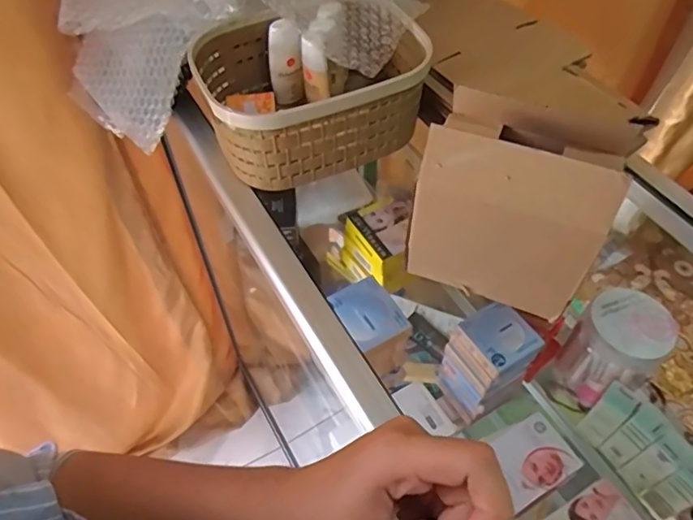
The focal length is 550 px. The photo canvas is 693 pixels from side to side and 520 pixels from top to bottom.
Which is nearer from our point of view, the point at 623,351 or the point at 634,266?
the point at 623,351

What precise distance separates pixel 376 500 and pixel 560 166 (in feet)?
0.760

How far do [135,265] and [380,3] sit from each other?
25.19 inches

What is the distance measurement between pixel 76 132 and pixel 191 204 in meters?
0.302

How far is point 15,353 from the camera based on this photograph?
0.842 meters

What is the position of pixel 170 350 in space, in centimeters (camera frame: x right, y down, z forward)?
(-38.2, 19.7, 120.5)

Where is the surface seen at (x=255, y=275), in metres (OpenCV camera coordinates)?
(-0.192, 0.033, 1.167)

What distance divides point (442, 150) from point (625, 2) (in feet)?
2.058

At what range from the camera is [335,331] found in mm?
1185

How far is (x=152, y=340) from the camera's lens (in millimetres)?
1129

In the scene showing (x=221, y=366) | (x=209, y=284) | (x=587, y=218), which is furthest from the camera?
(x=221, y=366)

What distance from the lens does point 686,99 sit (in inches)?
48.33

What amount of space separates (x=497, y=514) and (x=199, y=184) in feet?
2.869

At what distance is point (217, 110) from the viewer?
19.00 inches

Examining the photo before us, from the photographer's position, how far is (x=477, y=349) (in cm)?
55.3

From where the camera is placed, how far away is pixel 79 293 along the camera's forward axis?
90.2 centimetres

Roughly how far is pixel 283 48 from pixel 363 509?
45.4 centimetres

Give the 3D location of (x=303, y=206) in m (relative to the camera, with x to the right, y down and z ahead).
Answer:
(-0.064, -0.078, 0.810)

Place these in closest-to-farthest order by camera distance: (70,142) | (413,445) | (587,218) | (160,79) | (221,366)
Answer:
(413,445)
(587,218)
(160,79)
(70,142)
(221,366)

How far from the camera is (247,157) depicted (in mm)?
510

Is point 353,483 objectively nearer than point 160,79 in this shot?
Yes

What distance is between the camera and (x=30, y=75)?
2.142ft
